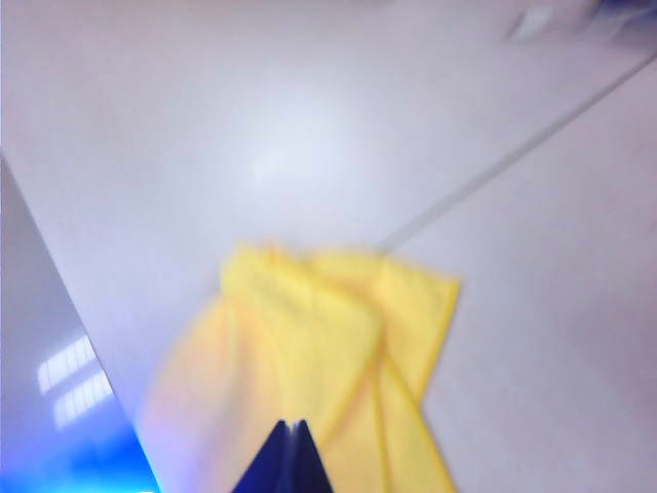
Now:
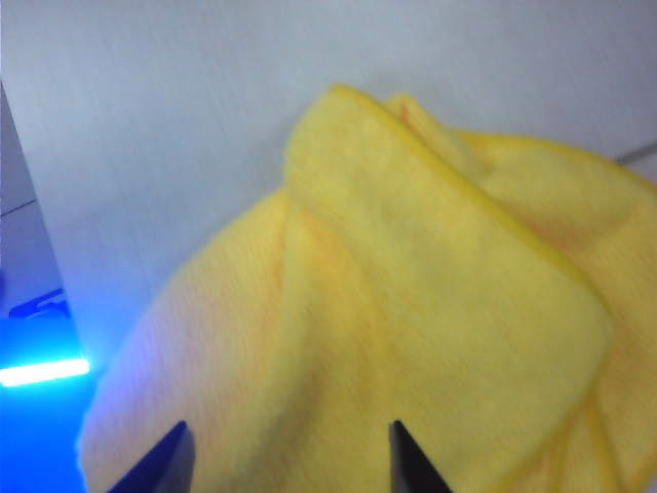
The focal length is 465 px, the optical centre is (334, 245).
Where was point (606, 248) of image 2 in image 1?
[376, 287]
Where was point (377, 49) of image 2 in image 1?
[254, 222]
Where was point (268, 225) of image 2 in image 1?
[214, 316]
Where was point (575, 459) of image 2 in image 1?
[384, 390]
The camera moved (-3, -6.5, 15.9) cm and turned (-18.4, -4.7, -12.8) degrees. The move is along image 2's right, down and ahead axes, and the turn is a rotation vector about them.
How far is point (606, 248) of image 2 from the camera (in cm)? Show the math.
In image 1: (376, 287)
Lens distortion: small
With the camera's turn undone = (376, 287) rotated by (18.4, 4.7, 12.8) degrees = (422, 150)
Parallax in x = 422 - 606 = -184 px
Pixels from centre = 422 - 334 = 88 px
Depth = (focal length · move right - pixels from centre · move ahead) / parallax = (465 · (-3) - 88 · 15.9) / (-184) = (-1395 - 1399.2) / (-184) = -2794.2 / (-184) = 15.2 cm
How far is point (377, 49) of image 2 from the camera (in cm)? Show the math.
In image 1: (254, 222)
Lens distortion: small
With the camera's turn undone = (254, 222) rotated by (18.4, 4.7, 12.8) degrees = (313, 52)
Parallax in x = 313 - 377 = -64 px
Pixels from centre = 313 - 334 = -21 px
Depth = (focal length · move right - pixels from centre · move ahead) / parallax = (465 · (-3) - (-21) · 15.9) / (-64) = (-1395 - (-333.9)) / (-64) = -1061.1 / (-64) = 16.6 cm
